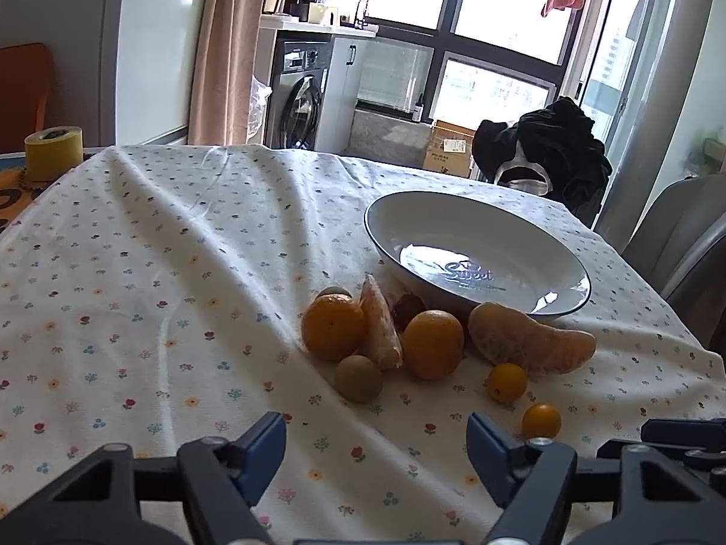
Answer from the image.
Looking at the white plate at (579, 268) and the flowered tablecloth at (116, 304), the one further back is the white plate.
From the image, the width of the brownish round fruit at (358, 377) is estimated at 29 mm.
From the lens, the brownish round fruit at (358, 377) is about 241 mm away.
